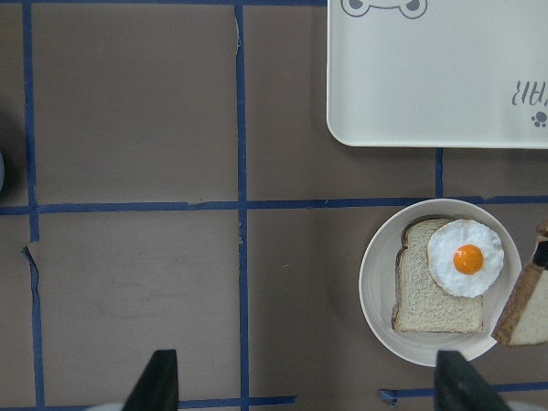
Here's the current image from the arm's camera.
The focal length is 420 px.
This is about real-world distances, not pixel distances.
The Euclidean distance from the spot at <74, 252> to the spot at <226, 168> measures 0.201 m.
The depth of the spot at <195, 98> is 0.496 m.
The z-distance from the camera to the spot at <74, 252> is 0.492 m.
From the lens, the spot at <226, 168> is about 0.502 m away.
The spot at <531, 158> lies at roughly 0.530 m from the camera.
